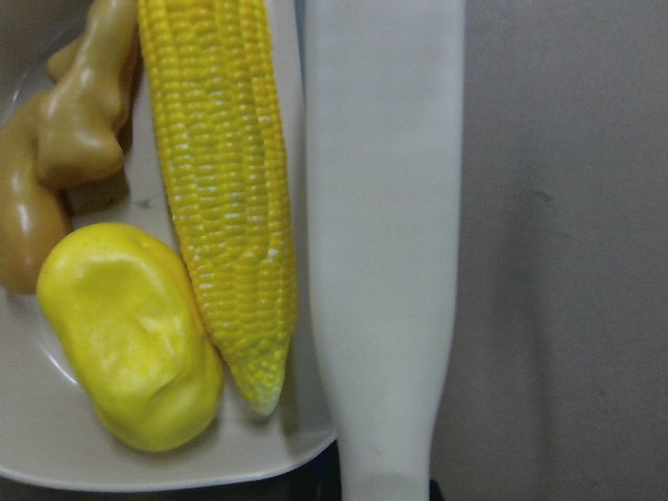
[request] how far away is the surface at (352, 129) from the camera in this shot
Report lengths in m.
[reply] About 0.113 m.
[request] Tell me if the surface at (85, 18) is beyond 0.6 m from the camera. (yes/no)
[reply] No.
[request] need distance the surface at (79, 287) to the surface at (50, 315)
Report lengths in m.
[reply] About 0.018 m.
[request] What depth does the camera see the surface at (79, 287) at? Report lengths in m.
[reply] About 0.183 m.
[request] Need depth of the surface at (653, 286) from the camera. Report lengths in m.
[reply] About 0.213 m.
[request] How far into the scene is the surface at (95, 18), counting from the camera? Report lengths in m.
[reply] About 0.197 m.
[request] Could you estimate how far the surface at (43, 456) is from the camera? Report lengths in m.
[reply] About 0.198 m.
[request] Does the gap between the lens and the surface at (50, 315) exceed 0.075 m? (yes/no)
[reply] Yes.
